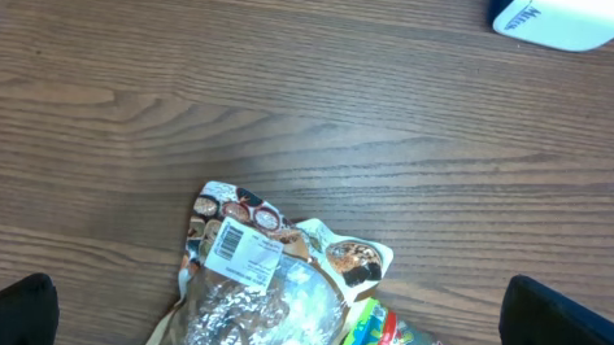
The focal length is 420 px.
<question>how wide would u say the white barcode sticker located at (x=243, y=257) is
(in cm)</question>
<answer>approximately 4.7 centimeters</answer>
